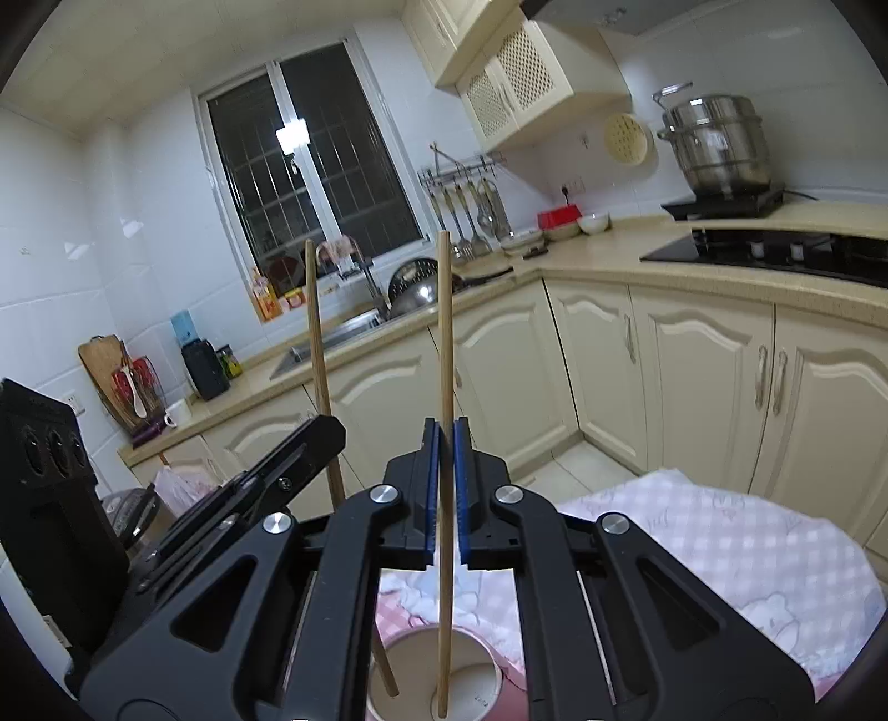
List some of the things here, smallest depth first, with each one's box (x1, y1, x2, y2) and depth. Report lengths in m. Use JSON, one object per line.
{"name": "white mug", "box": [164, 399, 191, 428], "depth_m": 0.925}
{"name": "yellow strainer", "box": [604, 113, 652, 166], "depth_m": 1.026}
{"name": "white bowl", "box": [578, 213, 610, 235], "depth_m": 1.389}
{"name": "white bowl", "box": [544, 221, 581, 242], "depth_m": 1.476}
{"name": "white bowl", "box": [500, 229, 543, 256], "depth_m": 1.499}
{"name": "red box", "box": [537, 204, 582, 230], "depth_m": 1.513}

